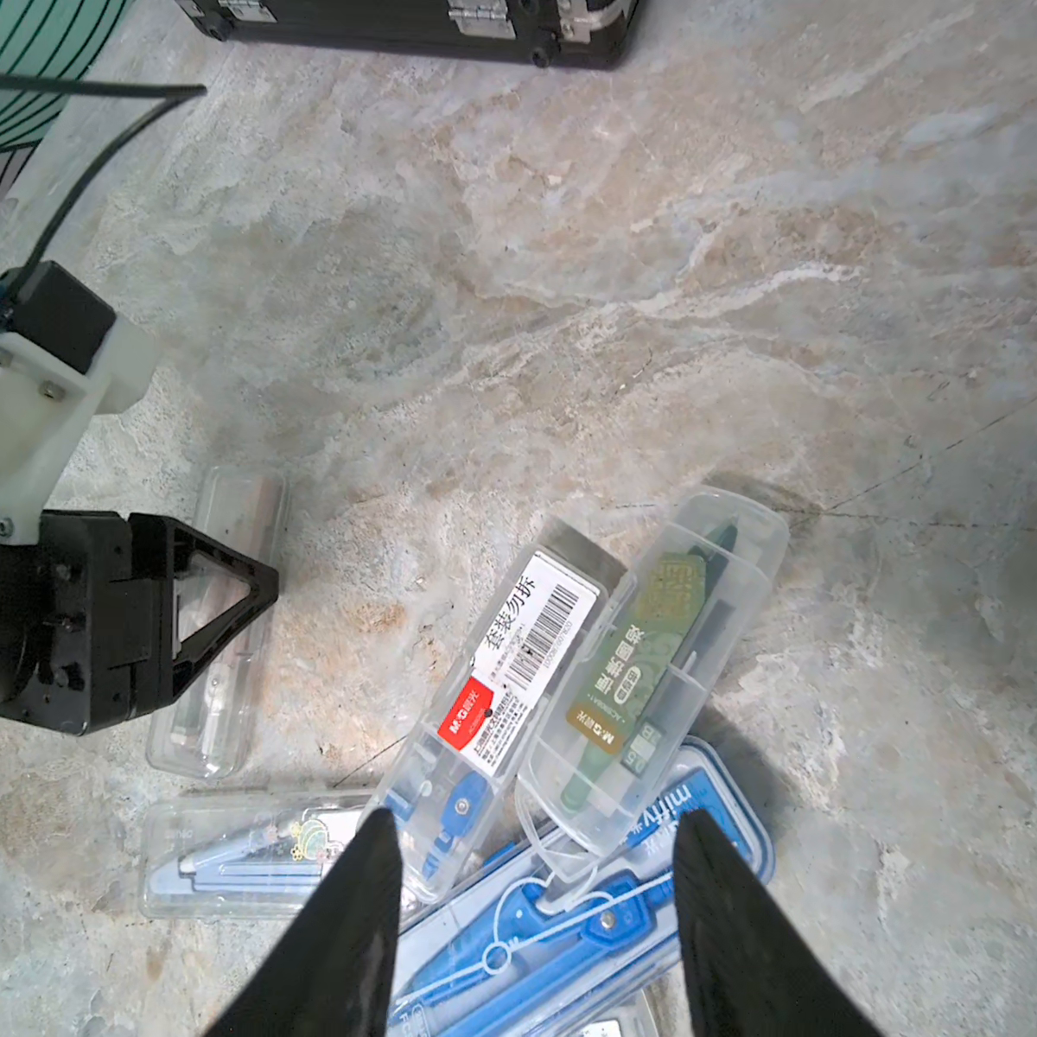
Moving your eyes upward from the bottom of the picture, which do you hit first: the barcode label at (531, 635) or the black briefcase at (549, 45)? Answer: The barcode label
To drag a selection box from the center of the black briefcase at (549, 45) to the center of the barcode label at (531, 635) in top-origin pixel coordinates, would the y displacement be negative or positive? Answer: Positive
